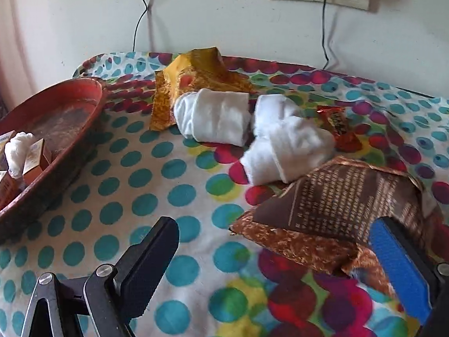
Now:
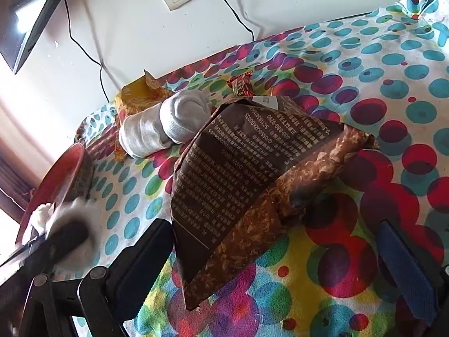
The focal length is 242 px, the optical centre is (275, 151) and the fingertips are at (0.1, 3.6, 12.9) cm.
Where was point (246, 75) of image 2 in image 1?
[340, 110]
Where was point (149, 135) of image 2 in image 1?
[230, 125]
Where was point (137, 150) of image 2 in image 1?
[202, 133]
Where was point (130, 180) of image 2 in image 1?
[175, 162]
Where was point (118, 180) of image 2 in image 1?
[152, 153]
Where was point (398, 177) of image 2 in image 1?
out of view
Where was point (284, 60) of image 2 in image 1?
[372, 111]
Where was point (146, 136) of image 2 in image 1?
[226, 124]
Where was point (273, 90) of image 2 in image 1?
[369, 140]
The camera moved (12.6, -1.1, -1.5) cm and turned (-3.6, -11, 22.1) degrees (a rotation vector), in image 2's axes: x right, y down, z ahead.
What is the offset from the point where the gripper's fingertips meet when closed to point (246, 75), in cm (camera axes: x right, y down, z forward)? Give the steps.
In image 1: (340, 110)
Lens distortion: small
With the camera's turn undone = (340, 110) rotated by (3.6, 11, -22.1) degrees = (368, 58)
Disparity in x = 368 − 246 = 122 px
Pixels from centre = 368 − 275 = 93 px
Depth = (focal length × move right − pixels from centre × move ahead) / disparity = (242 × 12.6 − 93 × (-1.5)) / 122 = (3049.2 − (-139.5)) / 122 = 3188.7 / 122 = 26.1 cm
Right of the camera ≈ -3.2 cm
Down from the camera ≈ -8.4 cm
From the fingertips = (right, down, depth) − fingertips = (-3.2, -8.4, 26.1) − (0.1, 3.6, 12.9) = (-3.3, -12.0, 13.2) cm
Between the fingers? no
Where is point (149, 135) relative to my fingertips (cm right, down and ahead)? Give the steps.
In image 1: (230, 125)
Lens distortion: too large to triangulate
Depth by eye ≈ 23.3 cm
Right of the camera ≈ -13.4 cm
Down from the camera ≈ -1.7 cm
From the fingertips = (right, down, depth) − fingertips = (-13.4, -1.7, 23.3) − (0.1, 3.6, 12.9) = (-13.5, -5.3, 10.4) cm
Between the fingers? no
